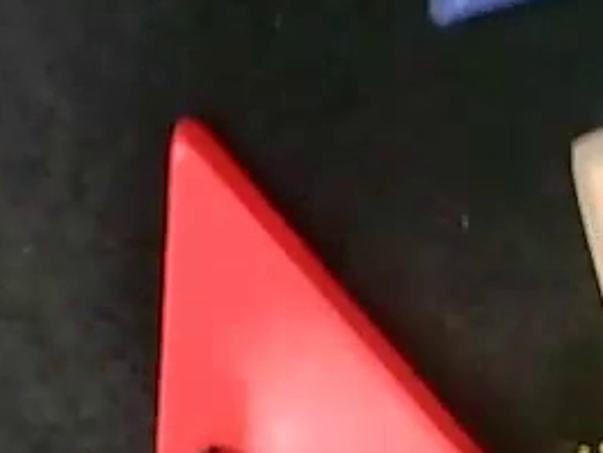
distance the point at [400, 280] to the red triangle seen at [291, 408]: 1.7cm.
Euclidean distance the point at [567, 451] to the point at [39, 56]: 7.0cm.
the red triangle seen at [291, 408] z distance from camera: 10.7cm.
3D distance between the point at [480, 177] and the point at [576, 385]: 2.8cm.
